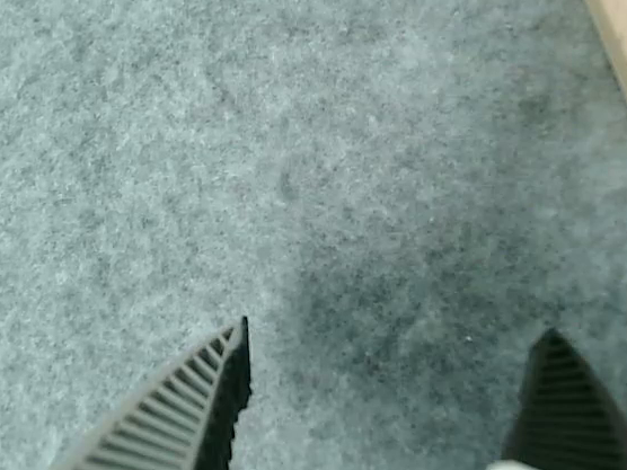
| depth of the spot at column 129, row 139 (centimetres) | 15.4 |
| depth of the spot at column 86, row 198 (centimetres) | 15.3 |
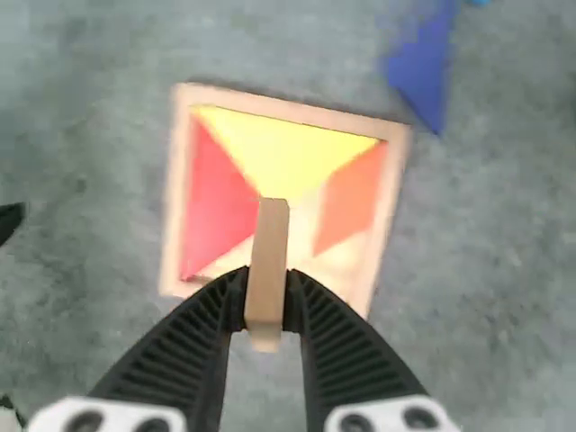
| depth of the wooden tray located at column 393, row 198 (centimetres) | 23.0 |
| depth of the spot at column 379, row 188 (centimetres) | 22.7 |
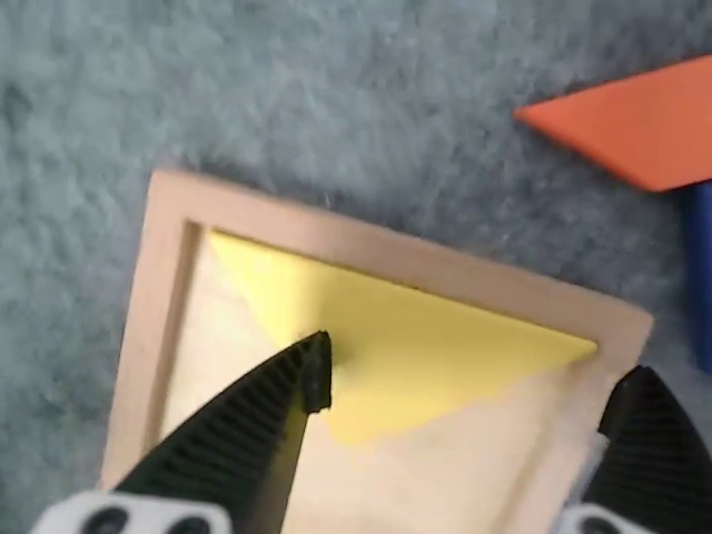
| depth of the yellow triangle located at column 413, row 356 (centimetres) | 13.2 |
| depth of the spot at column 409, row 209 (centimetres) | 12.9 |
